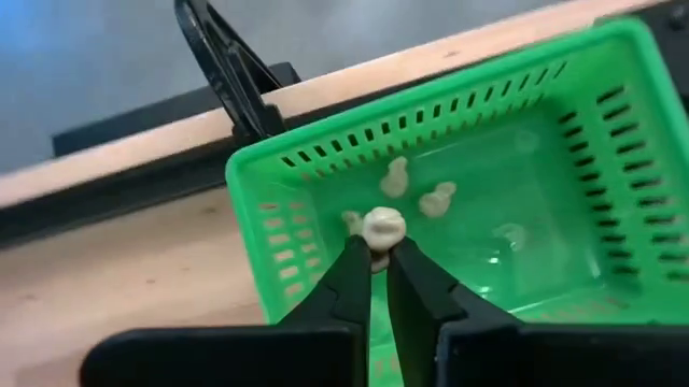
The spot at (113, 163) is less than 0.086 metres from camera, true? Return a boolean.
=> False
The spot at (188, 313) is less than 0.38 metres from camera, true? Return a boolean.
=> True
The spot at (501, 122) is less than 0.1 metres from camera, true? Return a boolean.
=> False
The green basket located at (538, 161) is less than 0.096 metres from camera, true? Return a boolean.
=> False
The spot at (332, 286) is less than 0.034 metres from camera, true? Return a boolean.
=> False
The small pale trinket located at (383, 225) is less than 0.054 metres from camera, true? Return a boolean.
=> False
